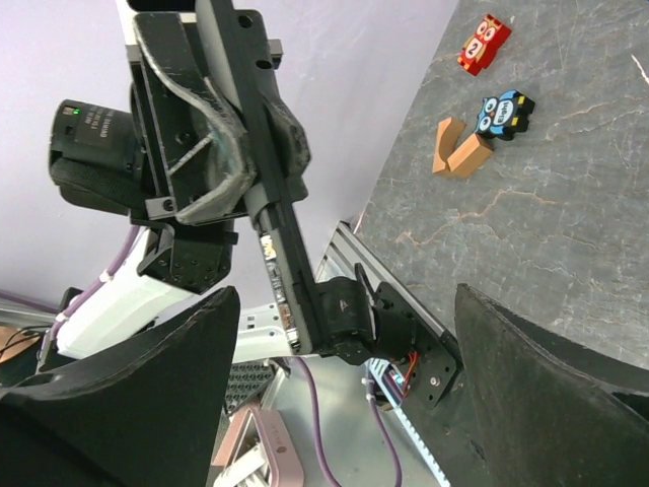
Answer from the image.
How far from pixel (55, 134) is pixel (183, 438) in cm?
26.1 cm
Is distance camera to pixel (55, 134) smaller than 20 cm?
nope
Out of pixel (183, 438) and pixel (356, 130), which is closer in?
pixel (183, 438)
Find out if pixel (569, 206) is farther than 20 cm from the camera
yep
Depth of pixel (442, 161) from the viewer in cm?
56.2 cm
Given 8 cm, is pixel (233, 183) nearer the camera than that?
nope
Estimate the camera's range to pixel (544, 100). (in cm)
47.0 cm
